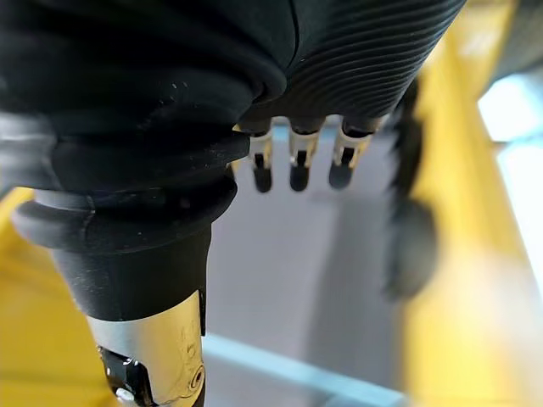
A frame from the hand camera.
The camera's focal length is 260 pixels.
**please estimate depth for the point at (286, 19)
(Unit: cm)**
5.5 cm.

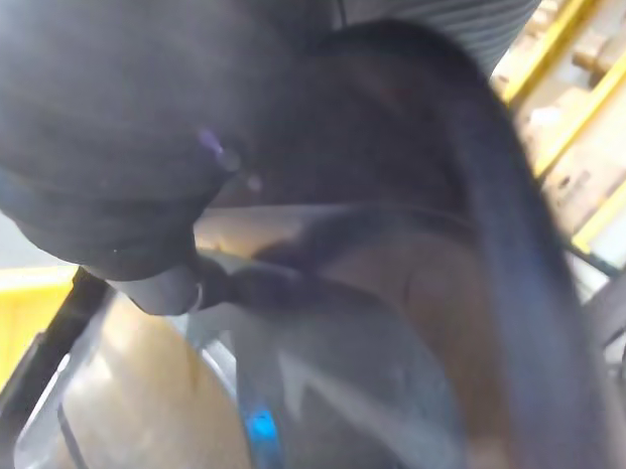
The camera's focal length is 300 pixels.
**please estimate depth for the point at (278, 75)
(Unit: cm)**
6.7 cm.

